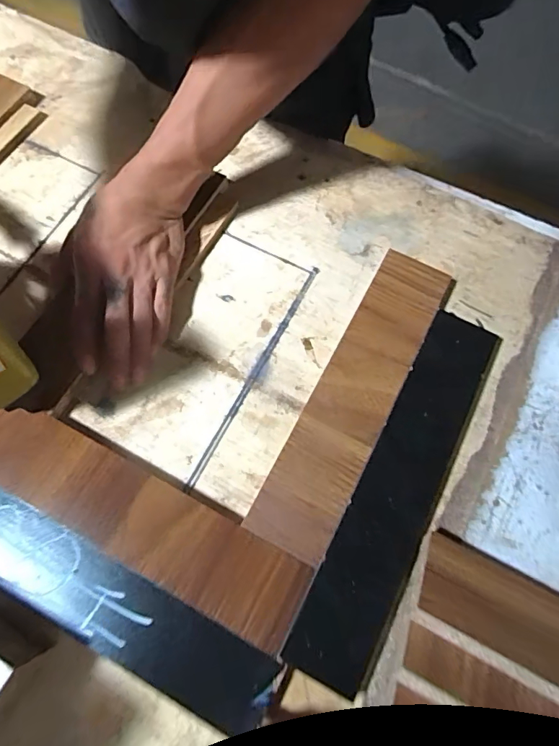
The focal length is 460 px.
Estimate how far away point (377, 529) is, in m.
0.339
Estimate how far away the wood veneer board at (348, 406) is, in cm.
36.8
